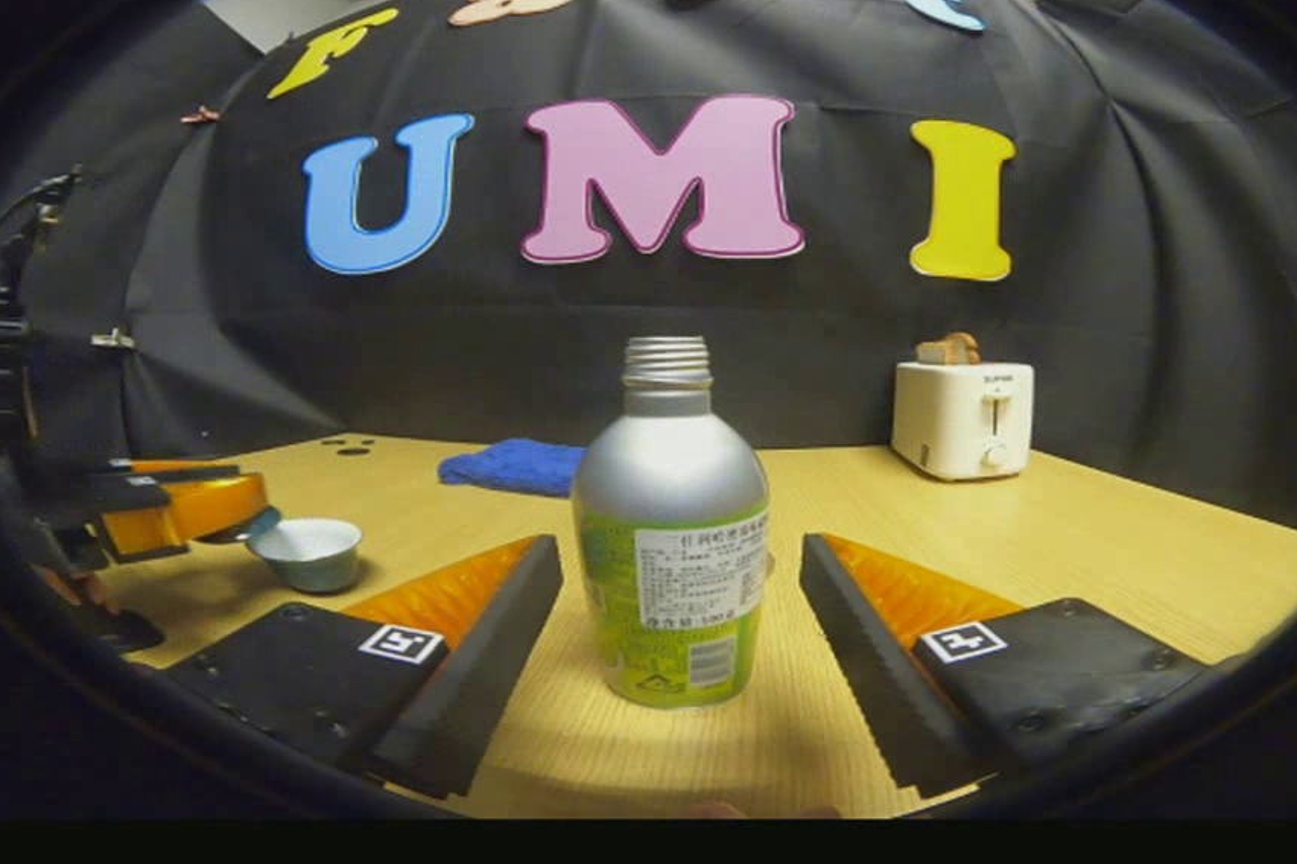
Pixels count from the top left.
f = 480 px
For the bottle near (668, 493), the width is 0.063 m.
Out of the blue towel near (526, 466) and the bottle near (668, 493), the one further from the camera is the blue towel.
